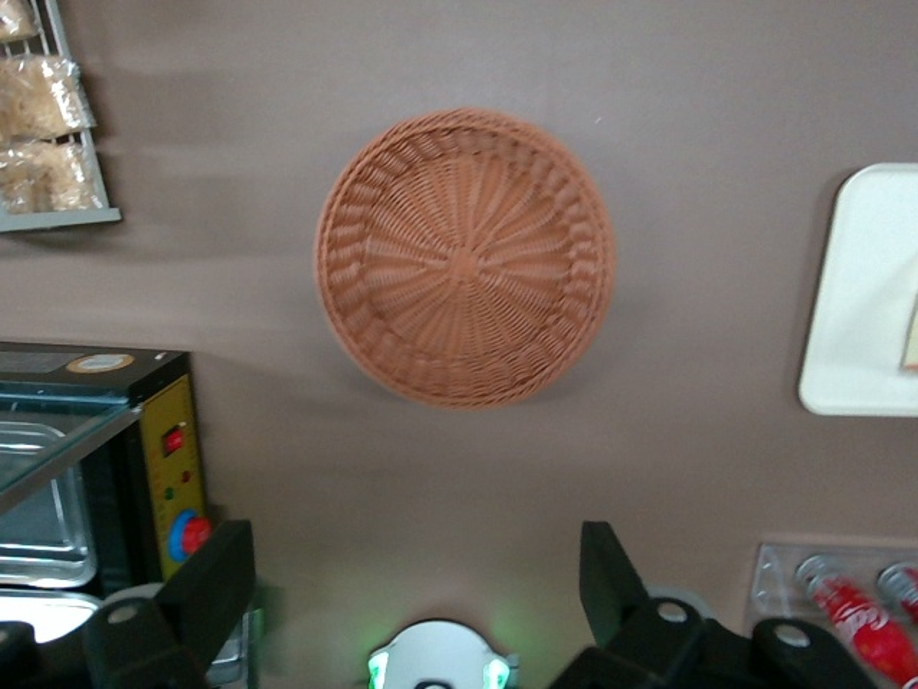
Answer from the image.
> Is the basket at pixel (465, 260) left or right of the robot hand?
Going by the photo, right.
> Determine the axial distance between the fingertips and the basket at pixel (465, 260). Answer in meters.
Close to 0.437 meters.
